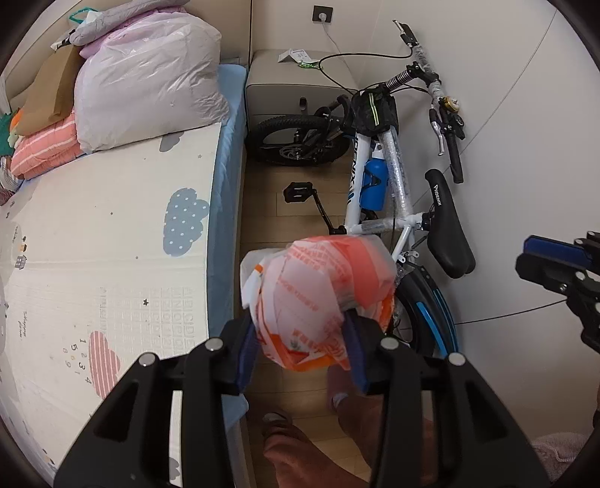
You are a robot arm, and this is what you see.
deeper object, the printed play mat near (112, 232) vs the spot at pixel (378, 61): the spot at pixel (378, 61)
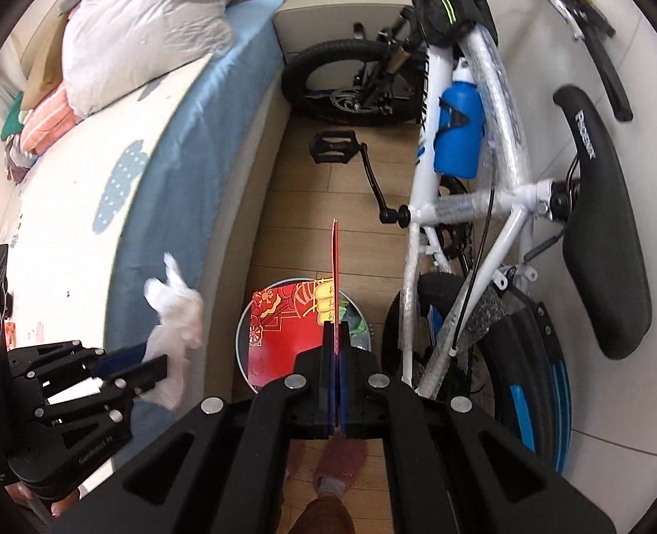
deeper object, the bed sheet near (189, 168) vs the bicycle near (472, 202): the bed sheet
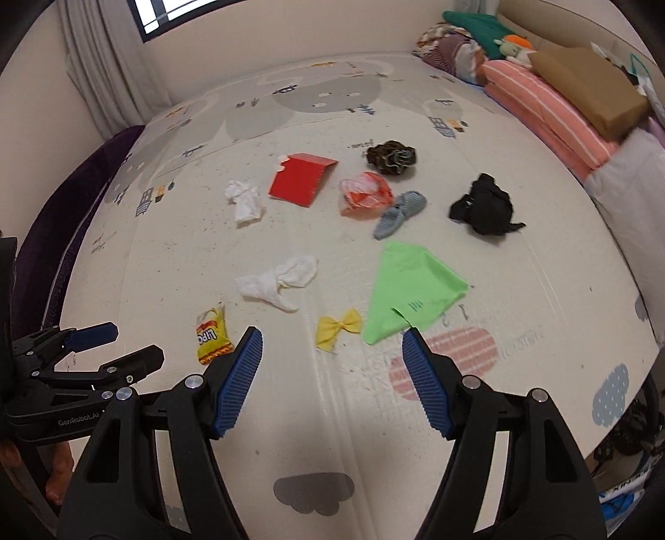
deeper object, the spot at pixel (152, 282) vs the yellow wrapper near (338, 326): the spot at pixel (152, 282)
